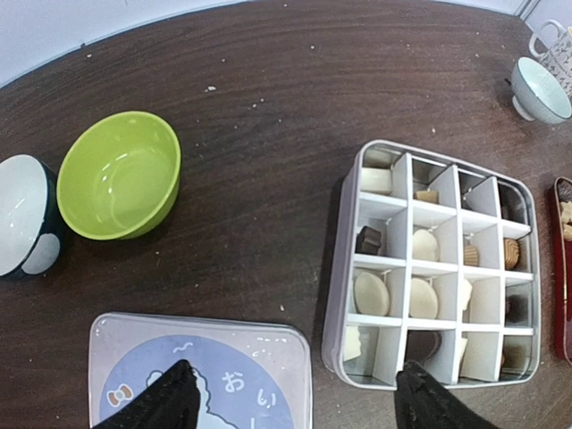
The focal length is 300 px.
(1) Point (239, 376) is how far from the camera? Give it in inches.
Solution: 8.1 inches.
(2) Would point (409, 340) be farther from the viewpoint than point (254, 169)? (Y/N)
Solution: N.
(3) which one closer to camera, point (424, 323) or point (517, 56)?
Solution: Point (424, 323).
